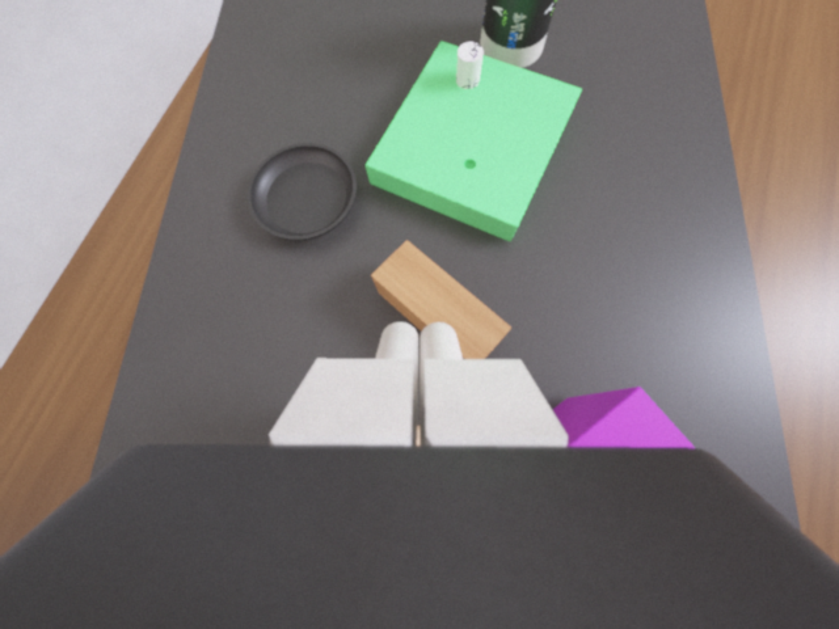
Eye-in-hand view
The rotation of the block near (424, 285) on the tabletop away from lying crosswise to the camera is 43°.
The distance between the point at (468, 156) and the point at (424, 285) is 92 millimetres.
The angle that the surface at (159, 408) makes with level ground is 0°.
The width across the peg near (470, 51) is 15 millimetres.
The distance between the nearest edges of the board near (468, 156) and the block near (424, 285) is 39 millimetres.
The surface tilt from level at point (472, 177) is 0°.
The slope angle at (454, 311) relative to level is 0°.
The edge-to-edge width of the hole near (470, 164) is 7 millimetres.
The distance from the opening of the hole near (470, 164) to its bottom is 4 millimetres.
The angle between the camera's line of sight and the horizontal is 74°.
